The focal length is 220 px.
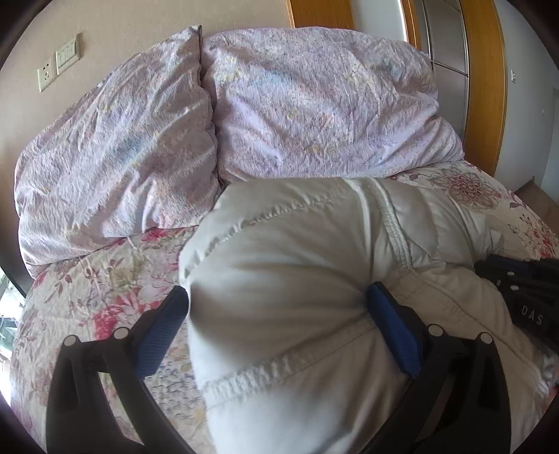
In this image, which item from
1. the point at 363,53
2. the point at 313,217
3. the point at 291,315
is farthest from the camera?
the point at 363,53

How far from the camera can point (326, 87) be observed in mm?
283

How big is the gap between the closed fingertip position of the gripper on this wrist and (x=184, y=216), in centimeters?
22.6

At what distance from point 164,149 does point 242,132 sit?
0.408 feet

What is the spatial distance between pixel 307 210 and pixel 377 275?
0.179 feet

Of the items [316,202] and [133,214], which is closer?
[316,202]

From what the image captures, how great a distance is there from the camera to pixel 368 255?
0.112 meters

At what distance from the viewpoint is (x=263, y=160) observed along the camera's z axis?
0.322 meters

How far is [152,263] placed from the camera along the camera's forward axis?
0.256 meters

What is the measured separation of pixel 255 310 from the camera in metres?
0.091

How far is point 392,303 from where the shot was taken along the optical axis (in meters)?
0.085

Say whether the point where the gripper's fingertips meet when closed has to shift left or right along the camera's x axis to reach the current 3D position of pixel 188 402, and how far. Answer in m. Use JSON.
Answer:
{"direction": "left", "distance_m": 0.073}

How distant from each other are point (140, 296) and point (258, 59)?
391 millimetres

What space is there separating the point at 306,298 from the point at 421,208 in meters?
0.097

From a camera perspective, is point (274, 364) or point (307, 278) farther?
point (307, 278)

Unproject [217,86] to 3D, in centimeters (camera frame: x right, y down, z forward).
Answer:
(-9.9, -23.0, 28.4)

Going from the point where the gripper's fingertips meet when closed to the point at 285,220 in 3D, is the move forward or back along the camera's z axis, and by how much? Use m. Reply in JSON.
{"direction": "back", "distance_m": 0.019}

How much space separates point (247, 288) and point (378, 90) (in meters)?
0.375

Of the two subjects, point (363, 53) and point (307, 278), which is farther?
point (363, 53)

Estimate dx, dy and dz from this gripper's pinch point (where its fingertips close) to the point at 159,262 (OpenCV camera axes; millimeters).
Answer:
(-161, 11, 126)

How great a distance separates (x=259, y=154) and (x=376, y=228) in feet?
0.825

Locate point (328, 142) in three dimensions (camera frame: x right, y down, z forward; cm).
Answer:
(8.1, -13.9, 32.4)

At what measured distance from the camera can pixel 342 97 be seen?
28.6 centimetres

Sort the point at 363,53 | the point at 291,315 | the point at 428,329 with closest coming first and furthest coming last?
the point at 428,329 < the point at 291,315 < the point at 363,53

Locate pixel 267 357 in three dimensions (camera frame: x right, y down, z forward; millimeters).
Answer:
(-5, 54, 79)

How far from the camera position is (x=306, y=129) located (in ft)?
1.020

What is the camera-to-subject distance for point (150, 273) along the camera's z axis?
24.1cm
